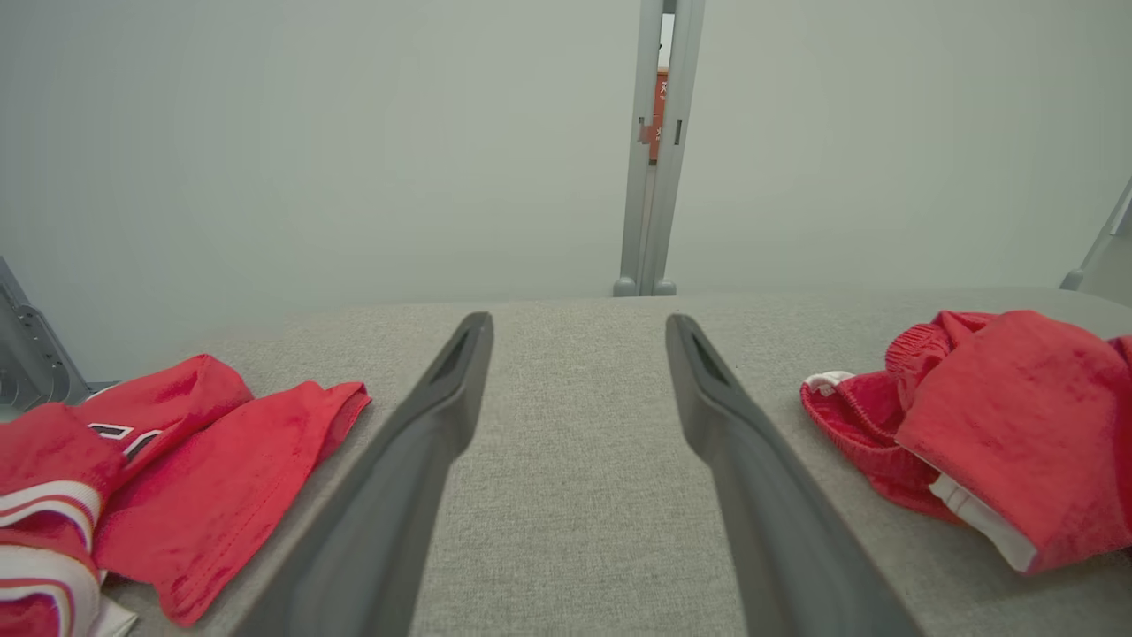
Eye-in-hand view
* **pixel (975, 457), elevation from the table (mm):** 58
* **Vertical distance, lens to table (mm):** 203
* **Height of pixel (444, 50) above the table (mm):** 201
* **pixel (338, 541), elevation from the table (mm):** 149
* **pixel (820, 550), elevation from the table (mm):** 150
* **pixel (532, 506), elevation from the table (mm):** 0
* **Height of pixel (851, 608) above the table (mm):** 150
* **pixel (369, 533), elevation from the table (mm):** 147
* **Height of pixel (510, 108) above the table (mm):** 132
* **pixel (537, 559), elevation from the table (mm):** 0
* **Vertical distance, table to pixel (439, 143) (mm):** 84
